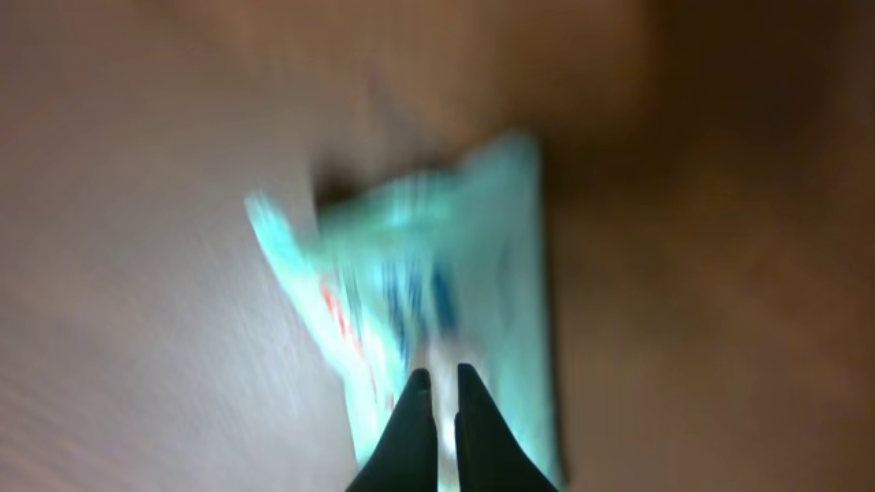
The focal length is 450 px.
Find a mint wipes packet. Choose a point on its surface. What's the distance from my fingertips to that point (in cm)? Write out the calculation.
Where the fingertips would meet: at (432, 407), depth ≈ 9.5 cm
Mint wipes packet: at (417, 267), depth ≈ 15.1 cm
Forward = object depth - fingertip depth = 15.1 - 9.5 = 5.6 cm
Right of the fingertips ≈ -0.5 cm
Down from the fingertips ≈ -2.7 cm
Total distance = √(forward² + right² + down²) = √(5.6² + (-0.5)² + (-2.7)²) = 6.2 cm
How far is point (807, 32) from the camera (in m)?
0.135
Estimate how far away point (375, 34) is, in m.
0.139
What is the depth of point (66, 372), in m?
0.163
